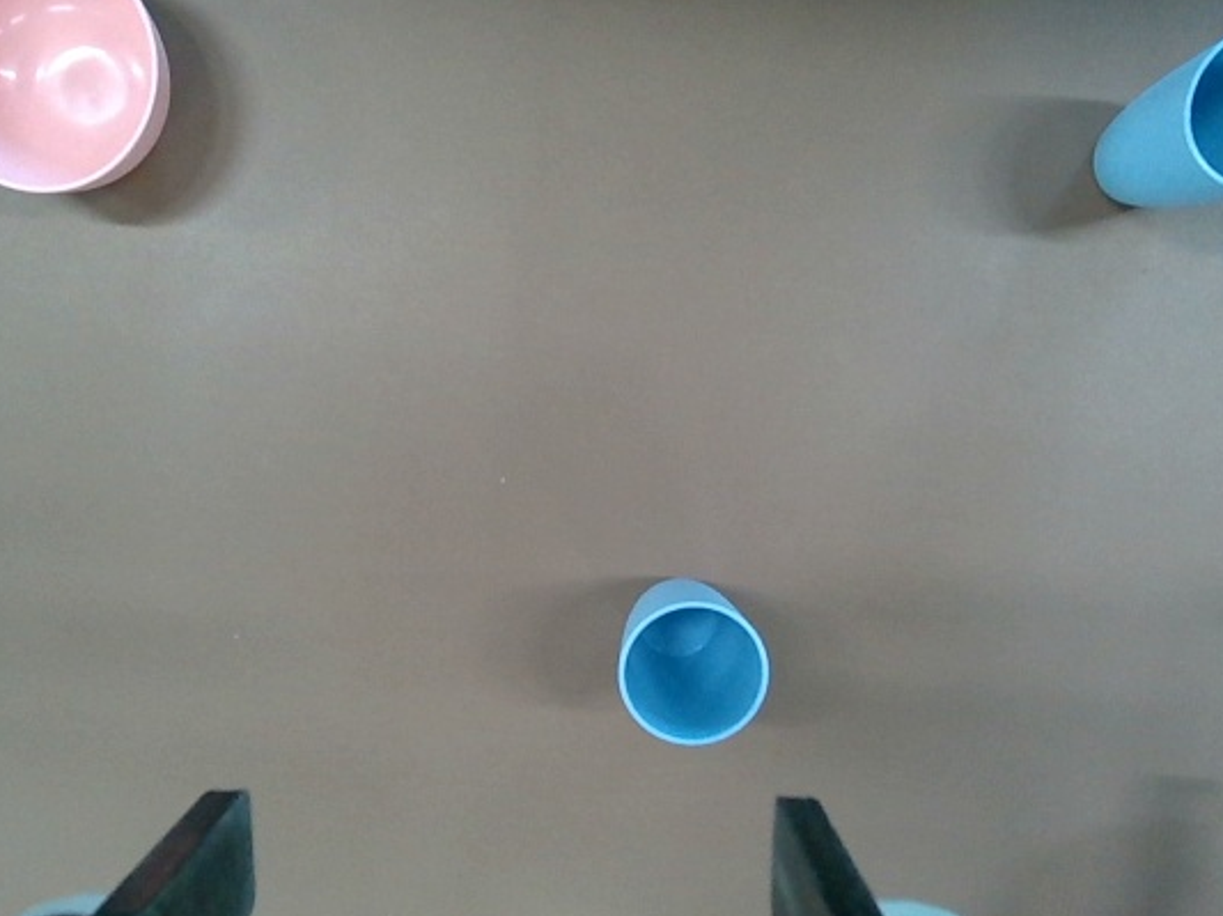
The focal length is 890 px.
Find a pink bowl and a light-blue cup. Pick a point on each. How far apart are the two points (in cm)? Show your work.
Pink bowl: at (40, 76), depth ≈ 51.4 cm
Light-blue cup: at (1219, 129), depth ≈ 49.7 cm
Difference across the image ≈ 67.8 cm
Depth difference = 51.4 - 49.7 = 1.7 cm
Total distance = √(difference across the image² + depth difference²) = √(67.8² + 1.7²) = 67.8 cm
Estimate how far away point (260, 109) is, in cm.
52.7
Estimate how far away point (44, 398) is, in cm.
55.6
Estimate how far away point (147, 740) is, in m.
0.588
